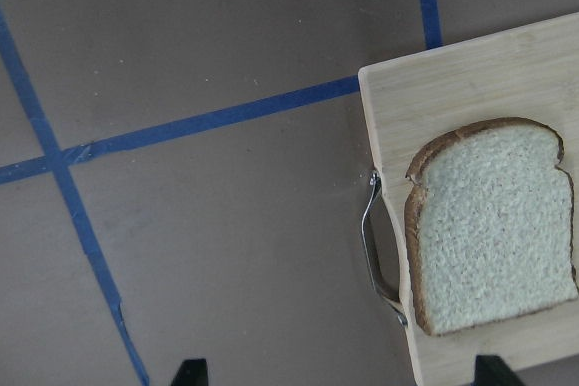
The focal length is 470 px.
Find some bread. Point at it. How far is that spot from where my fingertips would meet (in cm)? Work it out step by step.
Where the fingertips would meet: pixel (338, 369), depth ≈ 16.0 cm
Bread: pixel (489, 206), depth ≈ 28.7 cm
Ahead = object depth - fingertip depth = 28.7 - 16.0 = 12.7 cm
Right of the fingertips ≈ 10.3 cm
Down from the fingertips ≈ -5.5 cm
Total distance = √(ahead² + right² + down²) = √(12.7² + 10.3² + (-5.5)²) = 17.3 cm
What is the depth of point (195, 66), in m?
0.270
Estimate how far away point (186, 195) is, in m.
0.293
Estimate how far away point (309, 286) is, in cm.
32.2
